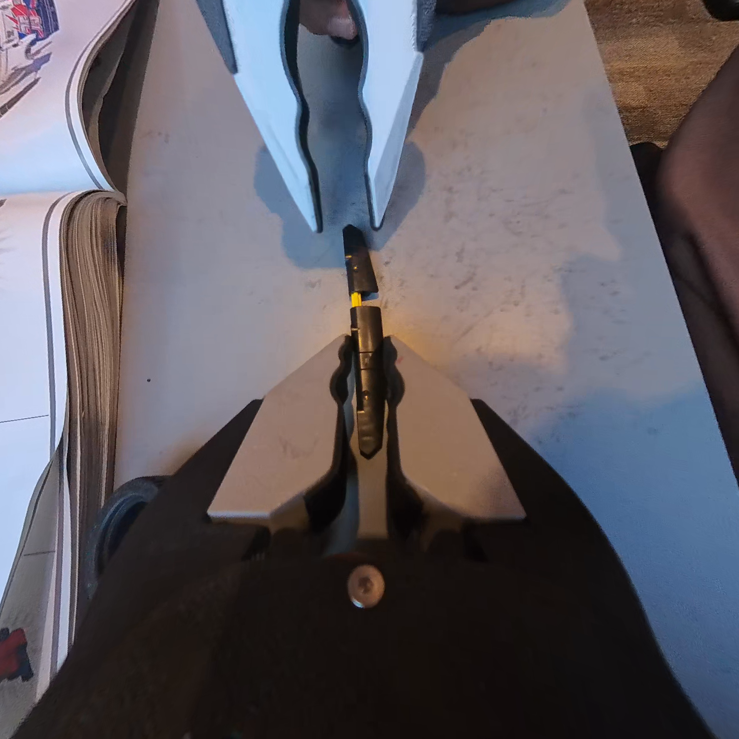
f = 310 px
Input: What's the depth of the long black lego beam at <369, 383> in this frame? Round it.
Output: The distance between the lens and the long black lego beam at <369, 383> is 6in.
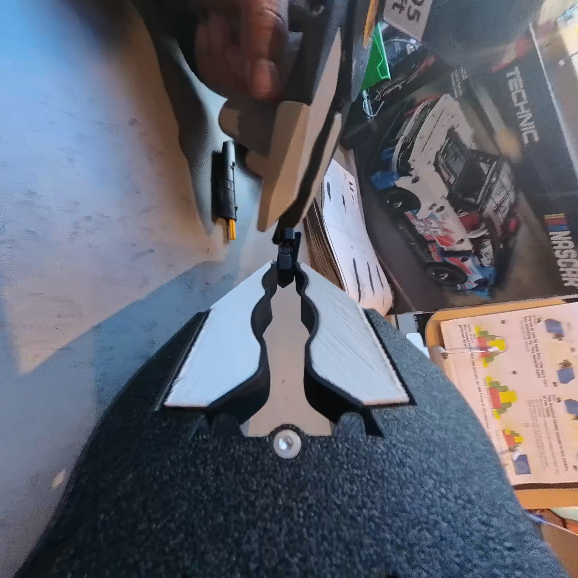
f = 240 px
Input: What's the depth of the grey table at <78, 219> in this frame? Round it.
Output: The distance between the lens and the grey table at <78, 219> is 5in.
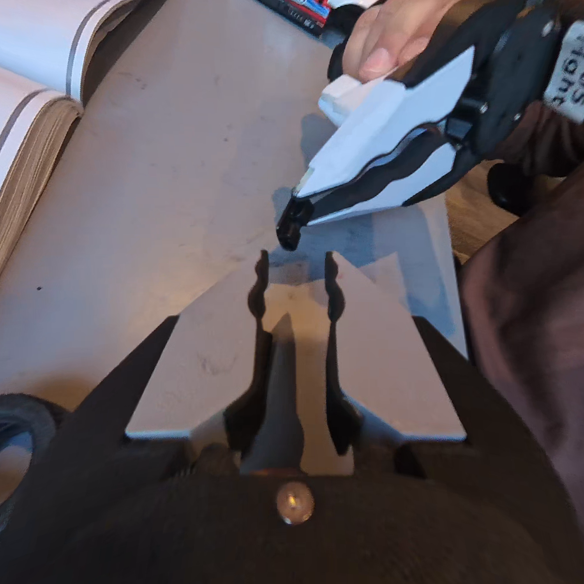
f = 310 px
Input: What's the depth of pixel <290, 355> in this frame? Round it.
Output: The distance between the lens and pixel <290, 355> is 7in.
